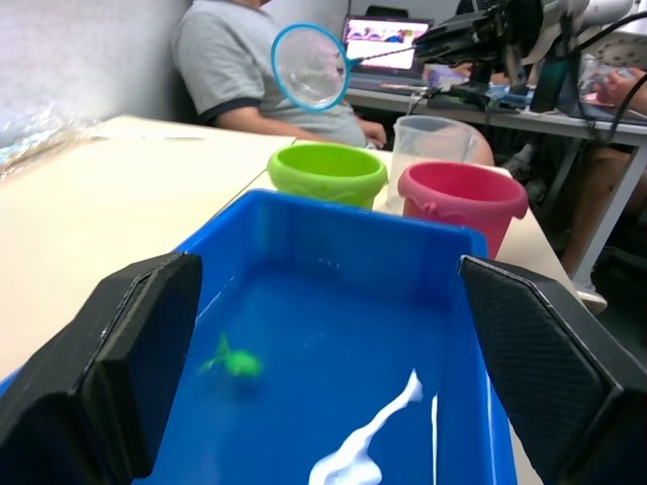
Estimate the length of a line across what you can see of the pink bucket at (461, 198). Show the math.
Physical span ≈ 10.7 cm
Opposite edges: (405, 171), (510, 222)
Span in the image = √((510 - 405)² + (222 - 171)²) = 117 px
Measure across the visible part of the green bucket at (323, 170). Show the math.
Physical span ≈ 11.0 cm
Opposite edges: (268, 161), (385, 182)
Span in the image = √((385 - 268)² + (182 - 161)²) = 119 px
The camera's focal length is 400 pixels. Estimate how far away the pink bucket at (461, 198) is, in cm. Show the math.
Depth = focal length · physical span / span in the image = 400 · 10.7 / 117 = 36.6 cm
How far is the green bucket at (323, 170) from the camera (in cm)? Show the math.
Depth = focal length · physical span / span in the image = 400 · 11.0 / 119 = 37.0 cm
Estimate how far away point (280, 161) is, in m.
0.395
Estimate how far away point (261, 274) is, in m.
0.347
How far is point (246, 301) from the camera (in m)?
0.313
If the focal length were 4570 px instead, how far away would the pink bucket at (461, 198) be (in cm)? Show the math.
Depth = focal length · physical span / span in the image = 4570 · 10.7 / 117 = 417.9 cm
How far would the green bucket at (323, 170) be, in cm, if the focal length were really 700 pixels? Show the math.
Depth = focal length · physical span / span in the image = 700 · 11.0 / 119 = 64.7 cm
